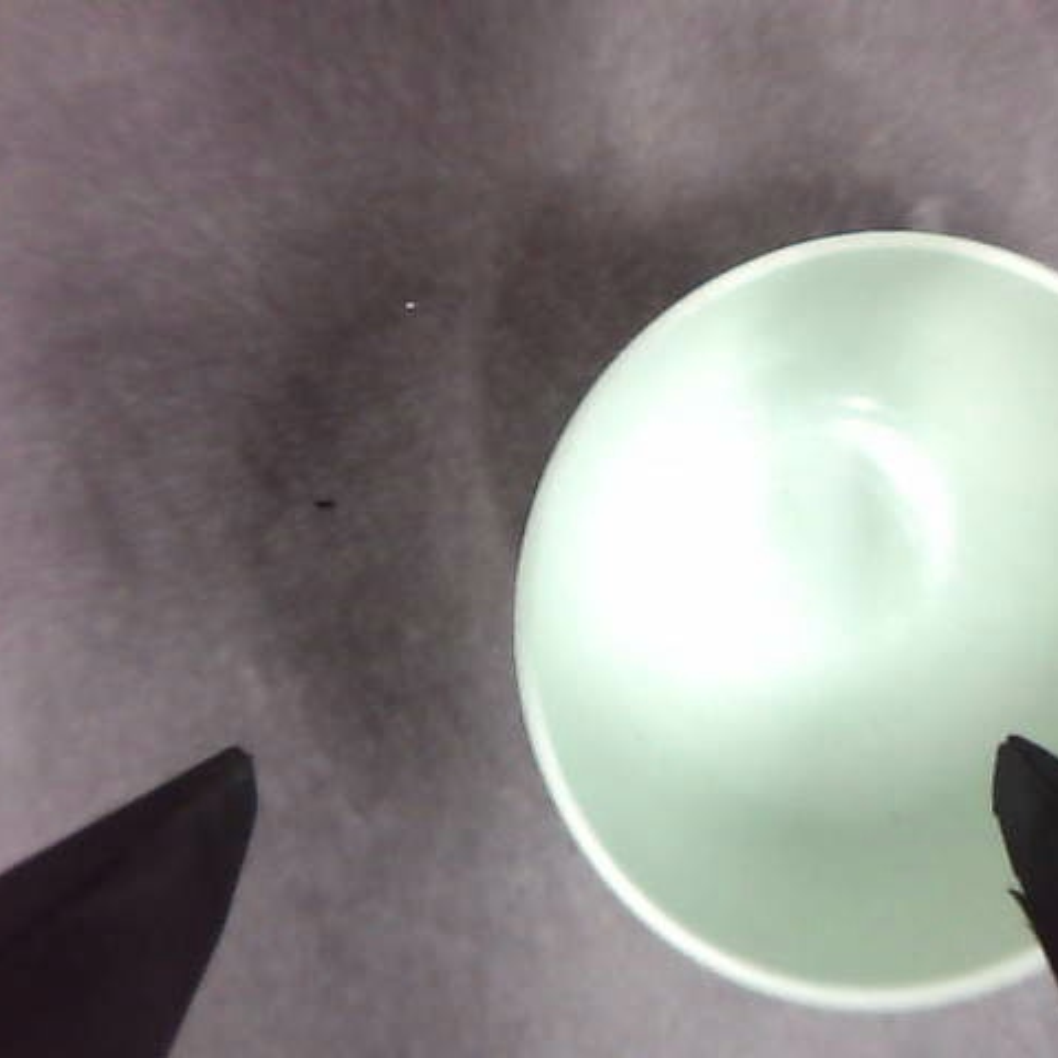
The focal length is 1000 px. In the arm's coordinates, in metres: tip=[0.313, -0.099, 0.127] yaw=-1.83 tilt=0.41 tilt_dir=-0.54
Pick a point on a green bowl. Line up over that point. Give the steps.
Green bowl: at (882, 607)
Spot straight below the gripper: (593, 701)
Offset right in the image ~ 0.071 m
Offset up in the image ~ 0.015 m
Image right, in the arm's axes = (cos(yaw), sin(yaw)) = (cos(-1.83), sin(-1.83)) = (-0.256, -0.967)
Image up, in the arm's axes = (-sin(yaw), cos(yaw)) = (0.967, -0.256)
Move = offset right * image right + offset up * image up = 0.071 * (-0.256, -0.967) + 0.015 * (0.967, -0.256) = (-0.004, -0.072) m
Goal = tip + move = (0.313, -0.099) + (-0.004, -0.072) = (0.309, -0.171) m
Length of the move = sqrt((-0.004)**2 + (-0.072)**2) = 0.072 m
Lined up to begin with (within 0.02 m)? 0.072 >= 0.02, so no
